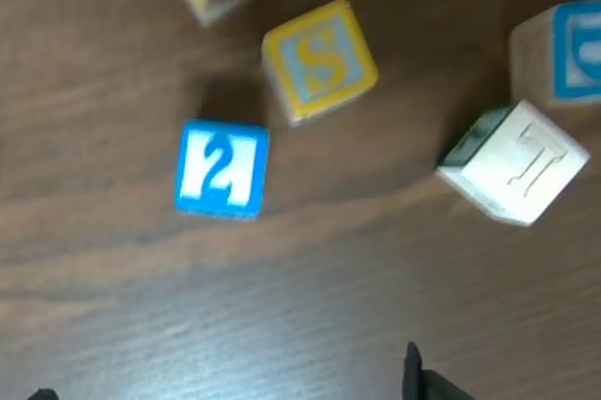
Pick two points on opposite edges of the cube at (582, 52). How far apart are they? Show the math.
Real size ≈ 3.2 cm
Opposite edges: (577, 2), (587, 102)
Apparent size = √((587 - 577)² + (102 - 2)²) = 100 px
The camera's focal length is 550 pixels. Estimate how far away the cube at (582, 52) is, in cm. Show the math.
Distance from the camera = focal length · real size / apparent size = 550 · 3.2 / 100 = 17.6 cm
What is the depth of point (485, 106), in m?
0.209
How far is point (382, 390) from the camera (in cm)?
22.4
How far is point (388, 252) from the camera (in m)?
0.217
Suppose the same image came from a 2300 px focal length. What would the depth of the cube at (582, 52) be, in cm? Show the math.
Distance from the camera = focal length · real size / apparent size = 2300 · 3.2 / 100 = 73.6 cm
